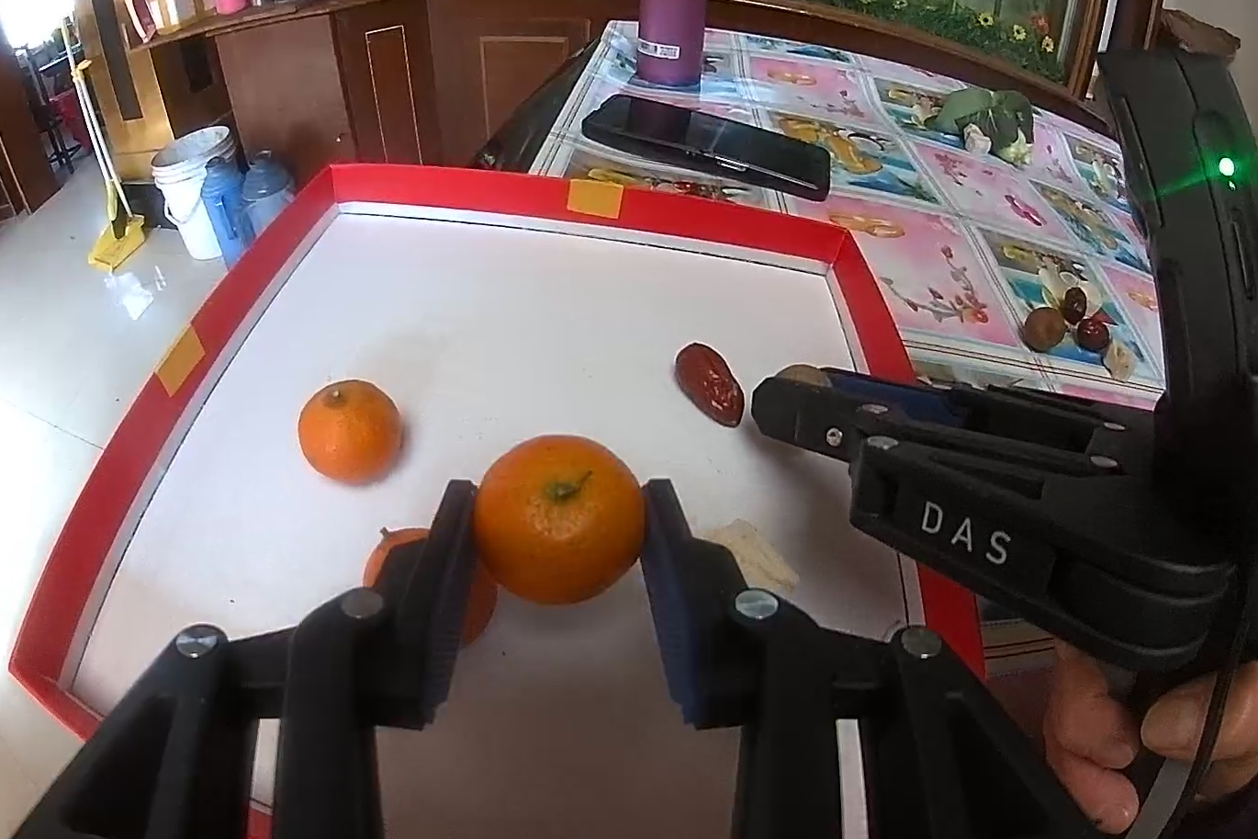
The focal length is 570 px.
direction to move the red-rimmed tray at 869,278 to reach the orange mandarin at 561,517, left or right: left
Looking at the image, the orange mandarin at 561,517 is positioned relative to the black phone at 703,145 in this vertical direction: down.
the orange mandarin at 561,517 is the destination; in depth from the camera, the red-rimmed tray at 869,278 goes closer
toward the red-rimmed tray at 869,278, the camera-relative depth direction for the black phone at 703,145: closer
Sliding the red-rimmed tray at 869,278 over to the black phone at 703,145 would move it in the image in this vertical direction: up.
